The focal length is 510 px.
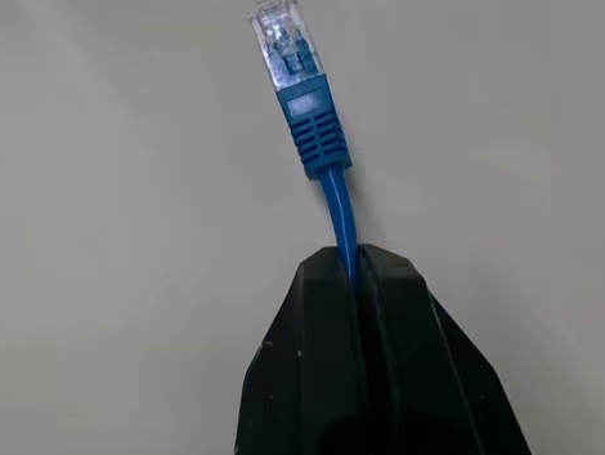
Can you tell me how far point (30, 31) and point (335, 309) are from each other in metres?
0.124

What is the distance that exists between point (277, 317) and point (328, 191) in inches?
1.44

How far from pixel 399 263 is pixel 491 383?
0.025 meters

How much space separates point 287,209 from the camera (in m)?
0.117

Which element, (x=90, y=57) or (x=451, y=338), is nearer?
(x=451, y=338)

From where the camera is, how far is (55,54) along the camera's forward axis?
5.36 inches

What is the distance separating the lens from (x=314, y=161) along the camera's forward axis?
106 mm

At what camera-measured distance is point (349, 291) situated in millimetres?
79

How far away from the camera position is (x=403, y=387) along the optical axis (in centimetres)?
6.1

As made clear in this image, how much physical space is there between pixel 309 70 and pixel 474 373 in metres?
0.070

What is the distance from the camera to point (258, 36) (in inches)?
4.38

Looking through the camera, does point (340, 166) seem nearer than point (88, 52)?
Yes

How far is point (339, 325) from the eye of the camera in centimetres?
7.0

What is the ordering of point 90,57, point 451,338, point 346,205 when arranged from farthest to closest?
1. point 90,57
2. point 346,205
3. point 451,338

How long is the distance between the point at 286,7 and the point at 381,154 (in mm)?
40

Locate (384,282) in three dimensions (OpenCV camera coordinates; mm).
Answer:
(12, 8, 77)

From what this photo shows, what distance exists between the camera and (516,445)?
59 millimetres

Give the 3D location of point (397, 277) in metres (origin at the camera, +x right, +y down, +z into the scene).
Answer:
(0.014, 0.008, 0.078)

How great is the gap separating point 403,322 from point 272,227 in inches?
2.02

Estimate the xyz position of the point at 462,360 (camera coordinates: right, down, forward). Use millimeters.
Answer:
(21, 18, 68)

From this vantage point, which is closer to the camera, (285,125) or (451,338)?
(451,338)

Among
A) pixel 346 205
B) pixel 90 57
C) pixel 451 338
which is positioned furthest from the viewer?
pixel 90 57

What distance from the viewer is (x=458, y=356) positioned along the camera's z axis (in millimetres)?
69
